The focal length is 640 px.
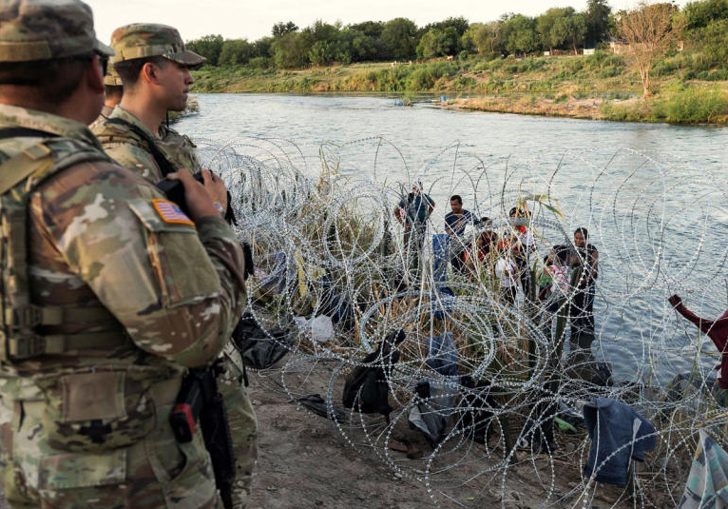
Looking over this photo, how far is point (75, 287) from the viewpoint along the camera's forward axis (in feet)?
4.06

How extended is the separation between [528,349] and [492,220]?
890 millimetres

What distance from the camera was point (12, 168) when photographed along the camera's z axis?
1.21 meters

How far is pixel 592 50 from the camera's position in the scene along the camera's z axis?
58.4 m

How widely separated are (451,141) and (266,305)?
56.4ft

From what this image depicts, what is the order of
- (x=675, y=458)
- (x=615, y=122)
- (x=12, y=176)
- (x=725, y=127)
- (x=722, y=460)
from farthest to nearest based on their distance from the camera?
(x=615, y=122) → (x=725, y=127) → (x=675, y=458) → (x=722, y=460) → (x=12, y=176)

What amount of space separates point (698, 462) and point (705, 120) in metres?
25.5

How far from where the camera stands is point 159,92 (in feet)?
7.39

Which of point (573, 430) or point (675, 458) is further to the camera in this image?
point (573, 430)

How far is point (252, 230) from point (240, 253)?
361 cm

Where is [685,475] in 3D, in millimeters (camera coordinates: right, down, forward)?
(1780, 1221, 3461)

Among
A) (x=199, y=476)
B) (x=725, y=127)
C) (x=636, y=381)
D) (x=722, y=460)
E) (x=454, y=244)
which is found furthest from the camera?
(x=725, y=127)

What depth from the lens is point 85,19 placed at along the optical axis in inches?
52.9

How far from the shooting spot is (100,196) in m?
1.21

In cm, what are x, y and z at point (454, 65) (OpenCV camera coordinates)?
(806, -1676, 5671)

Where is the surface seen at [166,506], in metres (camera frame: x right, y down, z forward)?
(-0.42, 0.54, 1.39)

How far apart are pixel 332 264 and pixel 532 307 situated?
1564 millimetres

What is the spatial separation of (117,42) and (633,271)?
2.93 meters

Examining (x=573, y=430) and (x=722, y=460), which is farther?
(x=573, y=430)

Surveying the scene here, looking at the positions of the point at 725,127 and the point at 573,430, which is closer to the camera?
the point at 573,430

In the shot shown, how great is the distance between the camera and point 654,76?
36.1 meters

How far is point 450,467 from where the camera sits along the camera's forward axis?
11.2ft

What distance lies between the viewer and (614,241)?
374 inches
